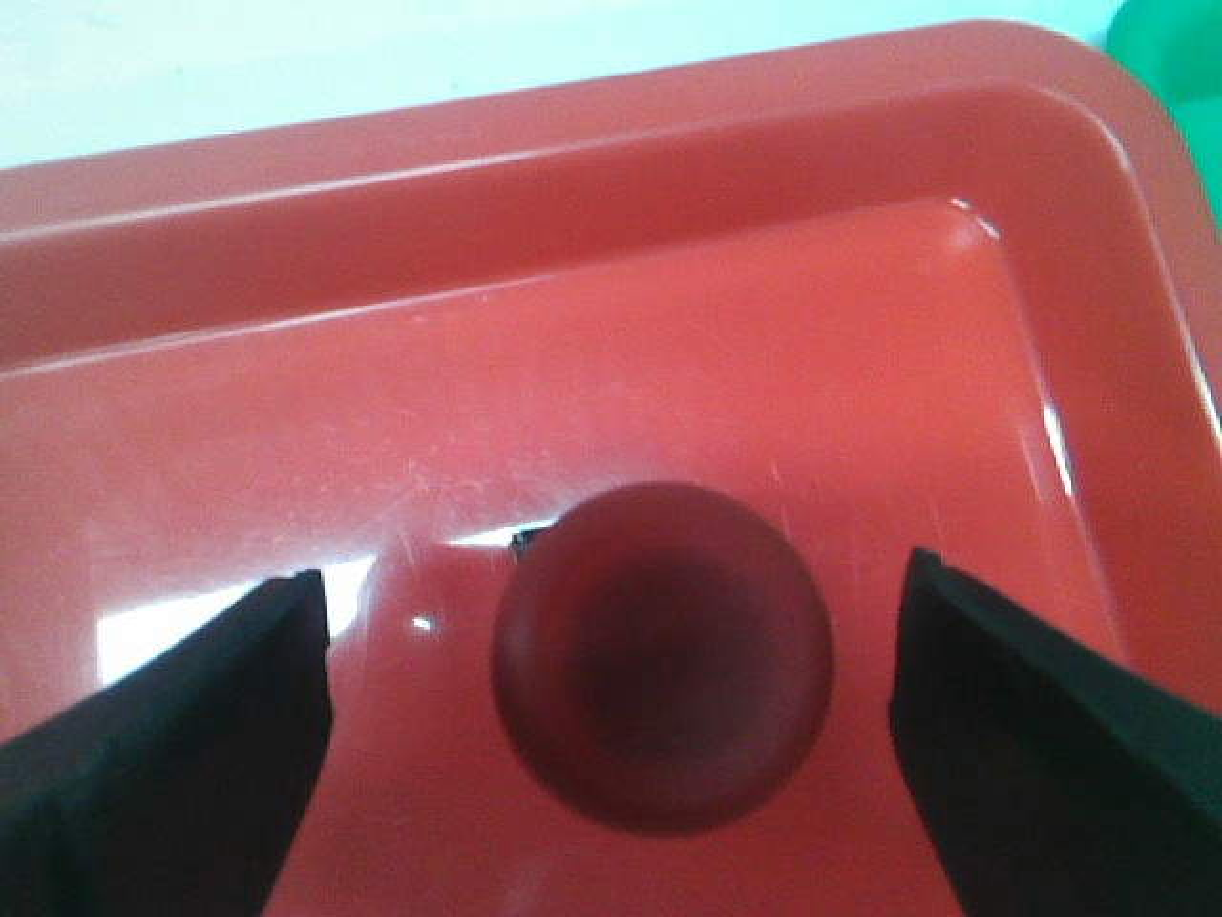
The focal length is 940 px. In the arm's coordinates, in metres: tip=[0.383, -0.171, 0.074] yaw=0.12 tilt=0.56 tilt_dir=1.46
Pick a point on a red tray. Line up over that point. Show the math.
Red tray: pixel (884, 287)
Where the gripper would land: (592, 678)
Error right in the picture ≈ 0.060 m
Error up in the picture ≈ 0.071 m
Picture right, in the arm's axes = (cos(yaw), sin(yaw)) = (cos(0.12), sin(0.12)) = (0.993, 0.120)
Picture up, in the arm's axes = (-sin(yaw), cos(yaw)) = (-0.120, 0.993)
Move = error right · picture right + error up · picture up = 0.060 · (0.993, 0.120) + 0.071 · (-0.120, 0.993) = (0.051, 0.078) m
New position = tip + move = (0.383, -0.171) + (0.051, 0.078) = (0.434, -0.093) m
Length of the move = √(0.051² + 0.078²) = 0.093 m
Lined up before moving (within 0.02 m)? 0.093 ≥ 0.02, so no
